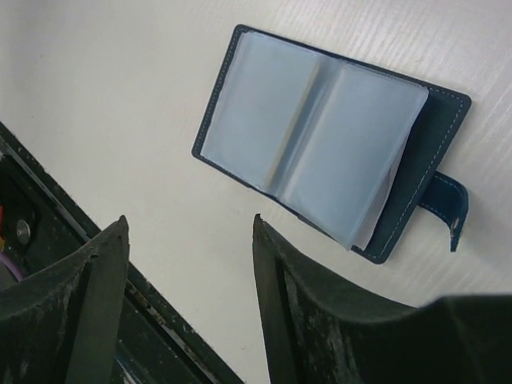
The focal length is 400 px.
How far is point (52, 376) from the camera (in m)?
0.075
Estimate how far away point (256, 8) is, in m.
0.277
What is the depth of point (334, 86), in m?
0.235
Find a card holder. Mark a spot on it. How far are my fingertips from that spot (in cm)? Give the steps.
Where the fingertips would meet: at (189, 230), depth ~ 14.9 cm
Card holder: at (312, 127), depth ~ 24.6 cm
Ahead = object depth - fingertip depth = 24.6 - 14.9 = 9.7 cm
Right of the fingertips ~ 7.2 cm
Down from the fingertips ~ -5.1 cm
Total distance = sqrt(ahead**2 + right**2 + down**2) = sqrt(9.7**2 + 7.2**2 + (-5.1)**2) = 13.1 cm
